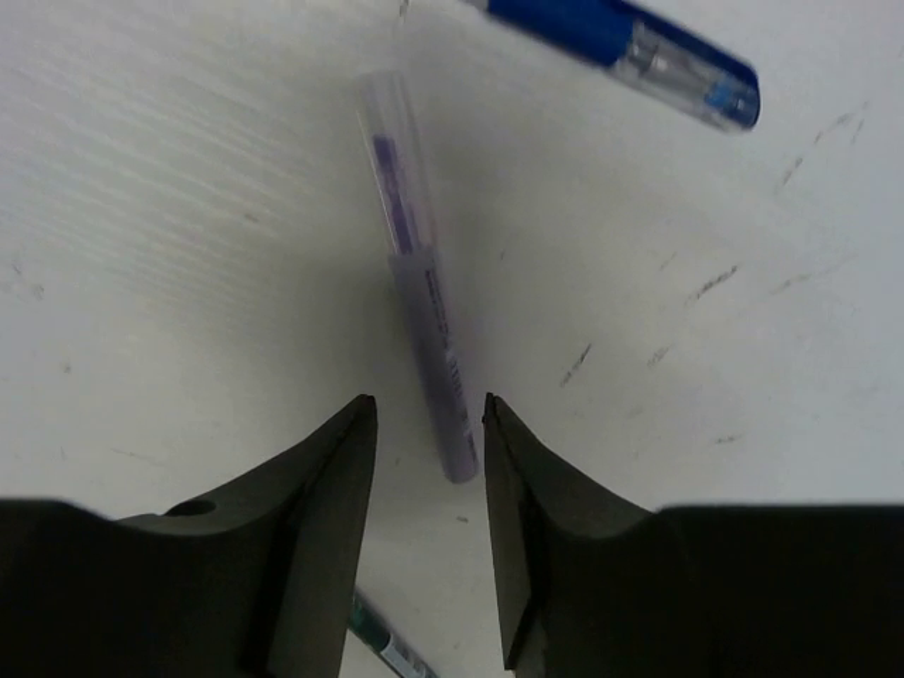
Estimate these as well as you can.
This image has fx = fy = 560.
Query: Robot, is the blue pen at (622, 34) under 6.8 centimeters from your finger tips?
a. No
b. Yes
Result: a
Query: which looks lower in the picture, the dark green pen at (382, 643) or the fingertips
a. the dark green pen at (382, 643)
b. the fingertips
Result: a
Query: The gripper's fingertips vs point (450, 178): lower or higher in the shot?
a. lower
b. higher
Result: a
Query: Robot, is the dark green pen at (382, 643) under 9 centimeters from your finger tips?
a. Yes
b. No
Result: b
